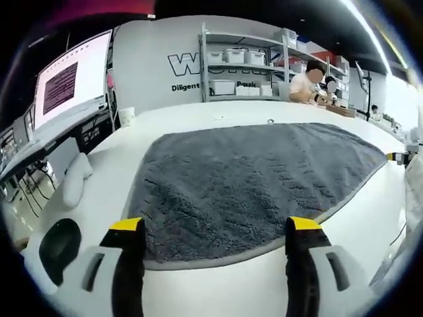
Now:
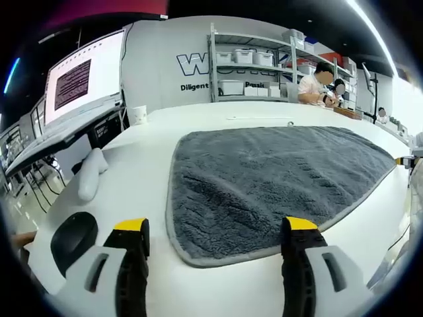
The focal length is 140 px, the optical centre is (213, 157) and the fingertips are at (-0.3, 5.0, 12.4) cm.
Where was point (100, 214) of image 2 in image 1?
[83, 220]
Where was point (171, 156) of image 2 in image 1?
[141, 159]
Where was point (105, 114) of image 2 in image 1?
[88, 118]
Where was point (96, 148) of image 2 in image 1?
[81, 153]
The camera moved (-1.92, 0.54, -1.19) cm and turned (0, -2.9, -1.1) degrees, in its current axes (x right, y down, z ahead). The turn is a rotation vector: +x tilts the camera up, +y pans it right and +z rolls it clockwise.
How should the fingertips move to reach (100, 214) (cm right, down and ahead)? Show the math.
Same point in image 1: (83, 220)
Lens distortion: too large to triangulate
Estimated depth ≈ 13.5 cm
Right of the camera ≈ -15.8 cm
Down from the camera ≈ 7.9 cm
From the fingertips = (right, down, depth) - fingertips = (-15.8, 7.9, 13.5) - (-0.3, 5.0, 12.4) = (-15.5, 2.9, 1.1) cm
Between the fingers? no
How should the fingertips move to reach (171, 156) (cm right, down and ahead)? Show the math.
Same point in image 1: (141, 159)
Lens distortion: too large to triangulate
Estimated depth ≈ 26.9 cm
Right of the camera ≈ -8.4 cm
Down from the camera ≈ -0.2 cm
From the fingertips = (right, down, depth) - fingertips = (-8.4, -0.2, 26.9) - (-0.3, 5.0, 12.4) = (-8.1, -5.2, 14.5) cm
Between the fingers? no
